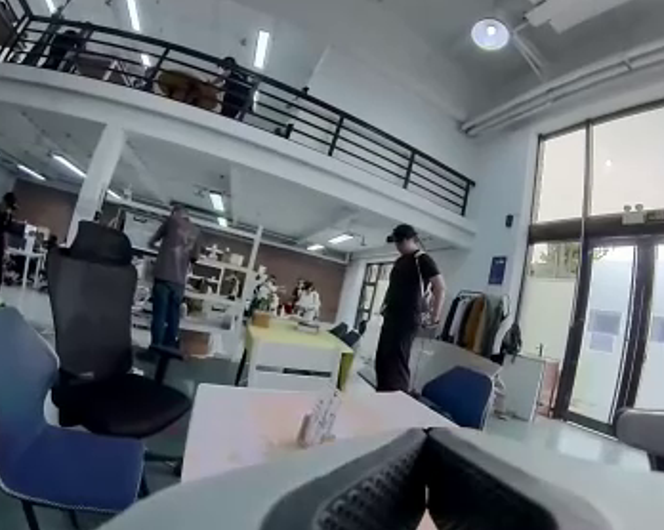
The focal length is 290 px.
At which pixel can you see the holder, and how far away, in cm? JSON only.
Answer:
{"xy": [325, 422], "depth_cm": 55.8}

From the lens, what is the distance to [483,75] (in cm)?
447.2

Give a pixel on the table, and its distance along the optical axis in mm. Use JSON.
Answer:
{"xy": [249, 429], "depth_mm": 620}

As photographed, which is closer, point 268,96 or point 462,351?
point 462,351

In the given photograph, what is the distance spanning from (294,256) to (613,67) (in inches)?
291.88

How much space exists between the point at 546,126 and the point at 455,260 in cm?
286.0

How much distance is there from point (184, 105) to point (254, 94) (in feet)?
4.04

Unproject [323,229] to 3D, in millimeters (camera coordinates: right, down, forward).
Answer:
(-192, -752, 6309)

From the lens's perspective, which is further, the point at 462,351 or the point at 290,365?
the point at 462,351

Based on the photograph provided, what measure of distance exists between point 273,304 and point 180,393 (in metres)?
1.02

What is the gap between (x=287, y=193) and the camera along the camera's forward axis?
4683 millimetres

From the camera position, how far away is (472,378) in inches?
48.42

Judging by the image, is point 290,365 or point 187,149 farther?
point 187,149

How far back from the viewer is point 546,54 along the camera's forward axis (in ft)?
10.92

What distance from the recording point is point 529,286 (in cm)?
353.3

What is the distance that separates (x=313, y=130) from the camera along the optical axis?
4.19m

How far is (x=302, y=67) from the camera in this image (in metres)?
5.30

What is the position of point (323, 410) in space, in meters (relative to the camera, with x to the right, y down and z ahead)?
(-0.031, 0.307, 0.580)

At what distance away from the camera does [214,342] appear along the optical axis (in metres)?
4.15
